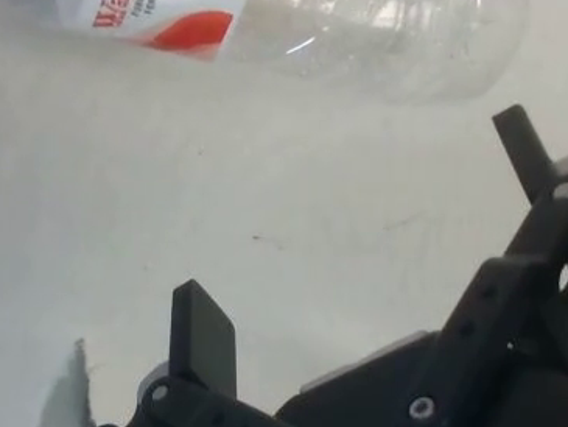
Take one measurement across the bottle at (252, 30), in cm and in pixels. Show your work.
True span: about 15.6 cm
Endpoints: (73, 30), (523, 30)
Apparent span = 523 - 73 = 450 px
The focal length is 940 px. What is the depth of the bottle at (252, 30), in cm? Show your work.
Depth = focal length * true span / apparent span = 940 * 15.6 / 450 = 32.6 cm
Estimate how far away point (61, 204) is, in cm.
41.1
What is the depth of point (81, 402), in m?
0.507
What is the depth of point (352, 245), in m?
0.472
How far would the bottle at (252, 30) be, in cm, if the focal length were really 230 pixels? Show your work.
Depth = focal length * true span / apparent span = 230 * 15.6 / 450 = 8.0 cm
